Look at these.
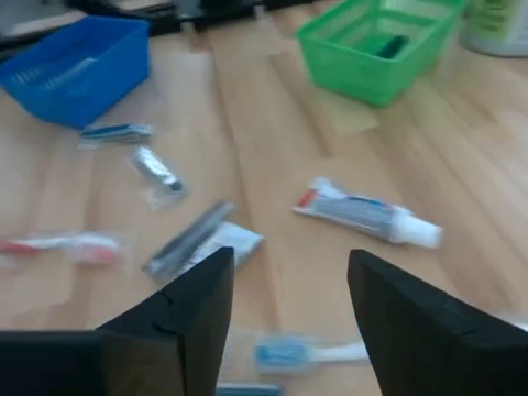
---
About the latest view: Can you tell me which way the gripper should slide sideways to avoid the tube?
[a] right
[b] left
[b]
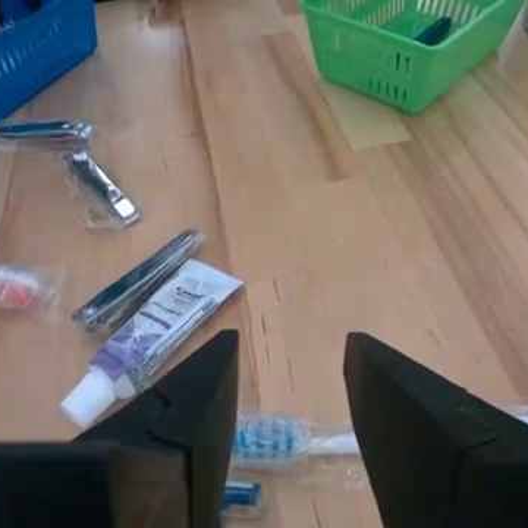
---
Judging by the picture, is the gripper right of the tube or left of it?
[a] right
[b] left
[a]
